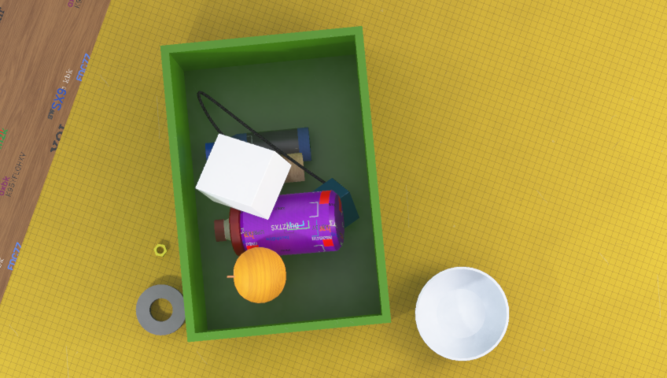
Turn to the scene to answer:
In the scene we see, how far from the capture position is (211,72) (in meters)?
2.86

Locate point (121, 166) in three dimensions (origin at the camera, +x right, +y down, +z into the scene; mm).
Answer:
(-293, -31, 2856)

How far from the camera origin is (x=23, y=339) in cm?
284.6

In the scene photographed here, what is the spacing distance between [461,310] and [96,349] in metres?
0.51

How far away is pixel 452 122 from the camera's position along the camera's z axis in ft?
9.36

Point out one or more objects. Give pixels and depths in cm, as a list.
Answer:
- box (243, 176): 262.4 cm

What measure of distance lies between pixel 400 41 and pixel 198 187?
0.40m

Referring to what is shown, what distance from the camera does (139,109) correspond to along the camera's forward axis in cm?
286.0

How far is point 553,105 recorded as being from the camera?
2851mm

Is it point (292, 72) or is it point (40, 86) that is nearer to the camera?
point (292, 72)

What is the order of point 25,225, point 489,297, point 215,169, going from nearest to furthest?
point 215,169 → point 489,297 → point 25,225

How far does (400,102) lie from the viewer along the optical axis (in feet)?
9.37

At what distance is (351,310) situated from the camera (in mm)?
2838

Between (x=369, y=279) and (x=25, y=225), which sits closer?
(x=369, y=279)

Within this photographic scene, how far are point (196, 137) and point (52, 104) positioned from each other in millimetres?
850

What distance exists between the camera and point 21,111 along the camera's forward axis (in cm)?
364.3

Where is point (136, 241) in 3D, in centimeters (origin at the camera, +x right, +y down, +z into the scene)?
(-27.2, 7.2, 285.0)

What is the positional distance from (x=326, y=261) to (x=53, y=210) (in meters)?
0.38
